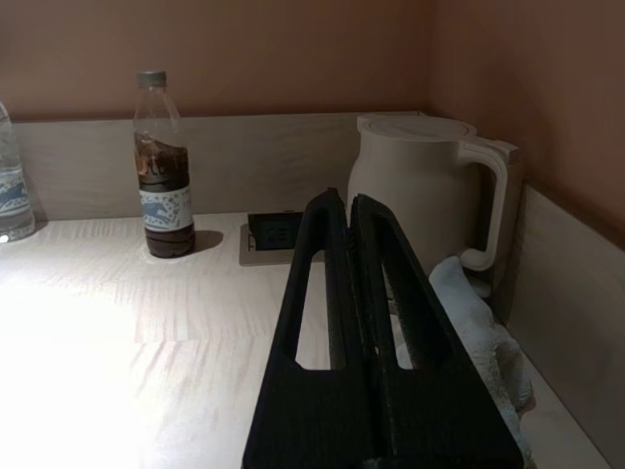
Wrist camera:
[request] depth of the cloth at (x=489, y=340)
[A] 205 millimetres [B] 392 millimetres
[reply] [B] 392 millimetres
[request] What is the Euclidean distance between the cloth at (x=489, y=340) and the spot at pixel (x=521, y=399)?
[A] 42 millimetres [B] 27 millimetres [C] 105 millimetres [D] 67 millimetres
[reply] [D] 67 millimetres
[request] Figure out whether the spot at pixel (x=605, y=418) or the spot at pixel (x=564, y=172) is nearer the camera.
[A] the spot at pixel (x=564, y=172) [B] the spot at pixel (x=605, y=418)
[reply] [B] the spot at pixel (x=605, y=418)
